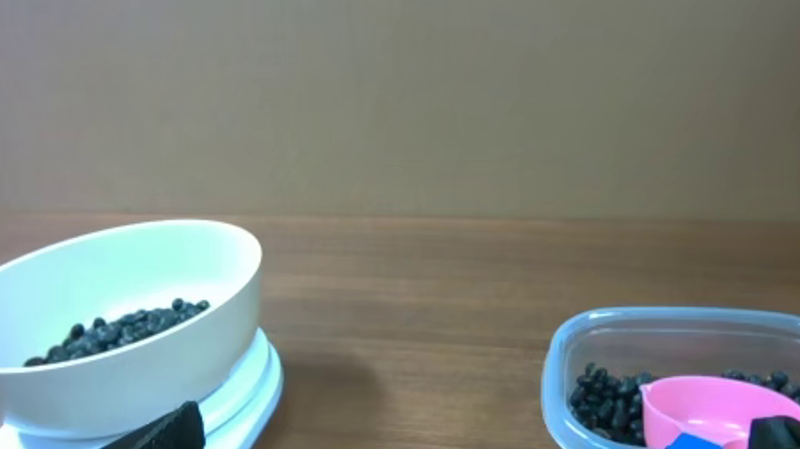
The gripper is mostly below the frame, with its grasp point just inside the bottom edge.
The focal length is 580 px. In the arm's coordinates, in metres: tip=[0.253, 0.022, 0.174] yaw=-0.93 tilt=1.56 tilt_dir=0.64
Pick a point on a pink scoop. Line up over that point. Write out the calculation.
Pink scoop: at (708, 407)
Going straight down, the gripper lands: below the image
Error right in the image: about 0.111 m
Error up in the image: about 0.163 m
Image right, in the arm's axes = (cos(yaw), sin(yaw)) = (cos(-0.93), sin(-0.93)) = (0.598, -0.802)
Image up, in the arm's axes = (-sin(yaw), cos(yaw)) = (0.802, 0.598)
Move = error right * image right + error up * image up = 0.111 * (0.598, -0.802) + 0.163 * (0.802, 0.598) = (0.197, 0.008) m
Target = tip + move = (0.253, 0.022) + (0.197, 0.008) = (0.450, 0.030) m
Length of the move = sqrt(0.197^2 + 0.008^2) = 0.197 m
Already lined up (within 0.02 m)? 0.197 >= 0.02, so no
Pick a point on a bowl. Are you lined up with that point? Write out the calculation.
Bowl: at (117, 270)
Going straight down, the gripper lands: below the image
Error right in the image: about -0.260 m
Error up in the image: about 0.274 m
Image right, in the arm's axes = (cos(yaw), sin(yaw)) = (cos(-0.93), sin(-0.93)) = (0.598, -0.802)
Image up, in the arm's axes = (-sin(yaw), cos(yaw)) = (0.802, 0.598)
Move = error right * image right + error up * image up = -0.260 * (0.598, -0.802) + 0.274 * (0.802, 0.598) = (0.064, 0.372) m
Target = tip + move = (0.253, 0.022) + (0.064, 0.372) = (0.317, 0.394) m
Length of the move = sqrt(0.064^2 + 0.372^2) = 0.377 m
Lined up (within 0.02 m)? 0.377 >= 0.02, so no
